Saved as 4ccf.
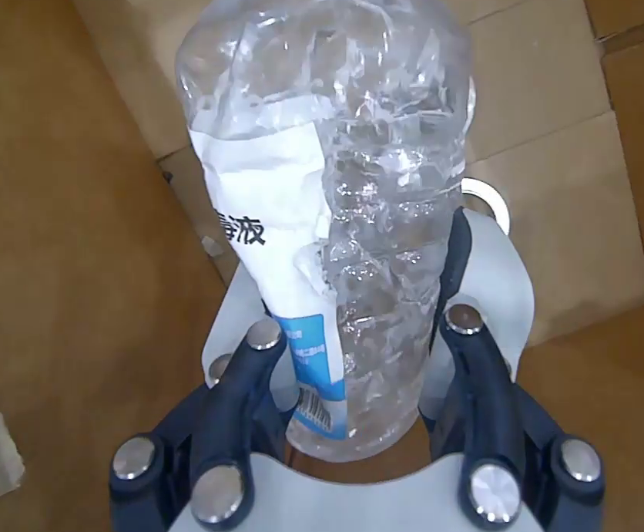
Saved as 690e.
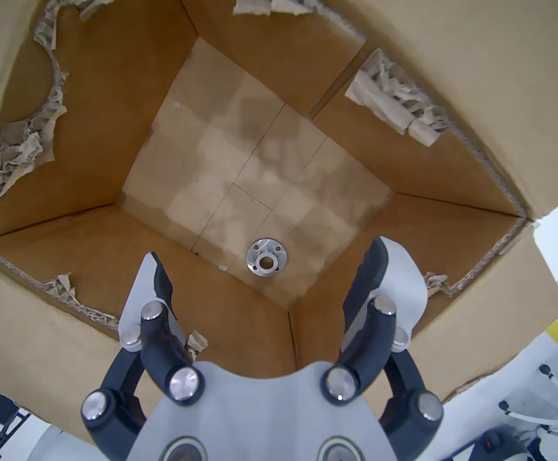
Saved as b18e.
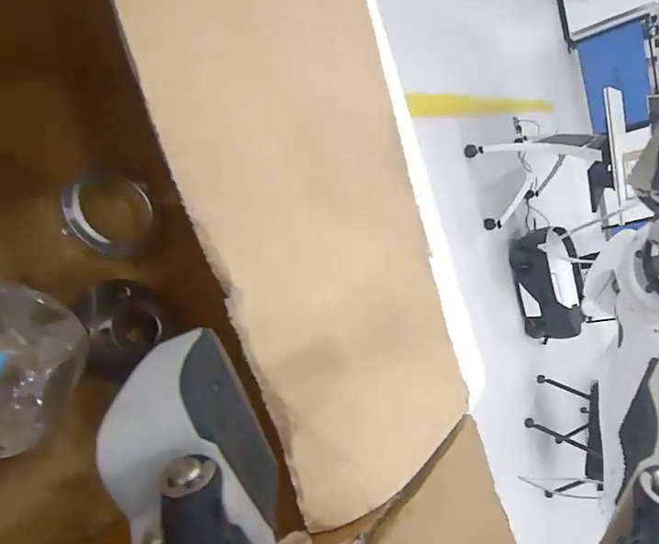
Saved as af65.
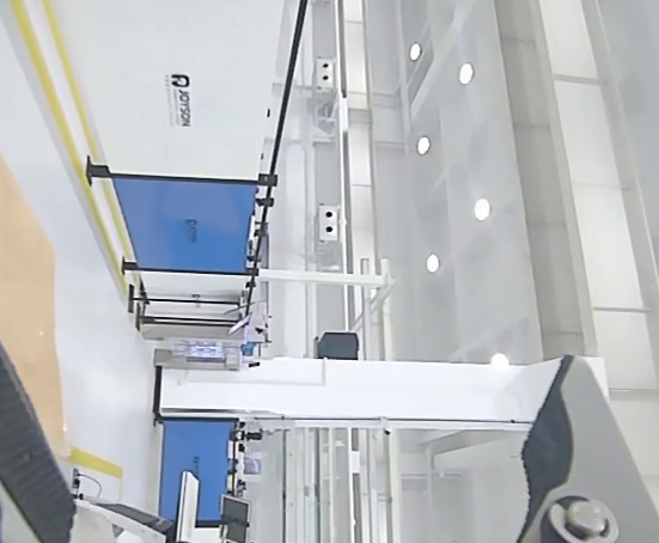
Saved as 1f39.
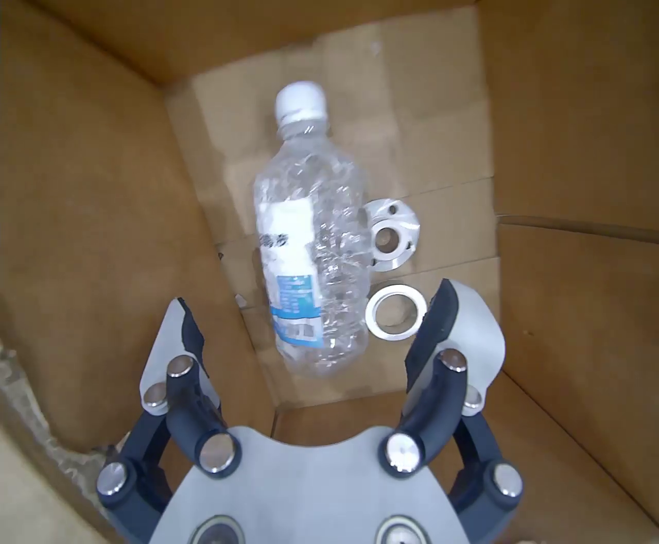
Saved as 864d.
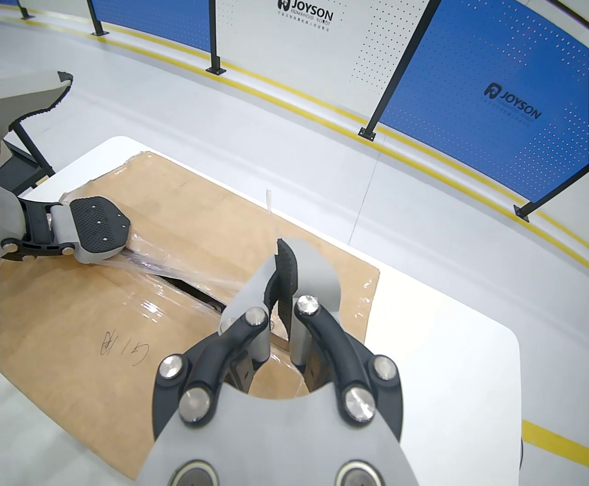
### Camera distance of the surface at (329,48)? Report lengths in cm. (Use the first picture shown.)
6.7

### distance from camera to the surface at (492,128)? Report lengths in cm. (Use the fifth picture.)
18.0

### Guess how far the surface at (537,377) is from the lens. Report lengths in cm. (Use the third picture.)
259.9

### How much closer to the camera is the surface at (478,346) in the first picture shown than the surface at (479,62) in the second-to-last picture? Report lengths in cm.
8.9

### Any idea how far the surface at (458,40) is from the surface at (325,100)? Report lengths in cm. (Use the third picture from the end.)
238.3

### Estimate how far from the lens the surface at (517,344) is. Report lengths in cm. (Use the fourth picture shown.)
833.3

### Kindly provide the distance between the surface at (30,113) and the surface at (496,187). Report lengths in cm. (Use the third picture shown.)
268.9

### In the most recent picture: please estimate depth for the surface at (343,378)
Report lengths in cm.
6.5

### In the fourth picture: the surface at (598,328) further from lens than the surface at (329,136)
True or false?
false

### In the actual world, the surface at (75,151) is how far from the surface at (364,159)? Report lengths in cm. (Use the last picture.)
183.2

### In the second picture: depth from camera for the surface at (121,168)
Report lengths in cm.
24.2

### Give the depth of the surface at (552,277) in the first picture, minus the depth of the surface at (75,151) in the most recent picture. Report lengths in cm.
-97.7

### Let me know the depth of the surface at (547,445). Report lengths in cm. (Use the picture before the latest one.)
16.9

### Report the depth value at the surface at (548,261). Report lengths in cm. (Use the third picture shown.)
242.2

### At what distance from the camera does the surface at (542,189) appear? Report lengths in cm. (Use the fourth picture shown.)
876.0

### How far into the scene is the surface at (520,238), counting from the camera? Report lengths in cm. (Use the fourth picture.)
860.9

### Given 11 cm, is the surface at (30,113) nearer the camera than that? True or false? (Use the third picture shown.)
false

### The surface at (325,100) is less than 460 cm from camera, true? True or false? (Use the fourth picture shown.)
false

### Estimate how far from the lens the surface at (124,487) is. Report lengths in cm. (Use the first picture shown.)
7.7

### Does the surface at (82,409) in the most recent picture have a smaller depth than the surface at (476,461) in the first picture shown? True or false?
false

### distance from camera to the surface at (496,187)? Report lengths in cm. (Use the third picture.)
264.9

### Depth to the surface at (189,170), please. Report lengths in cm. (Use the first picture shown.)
20.4

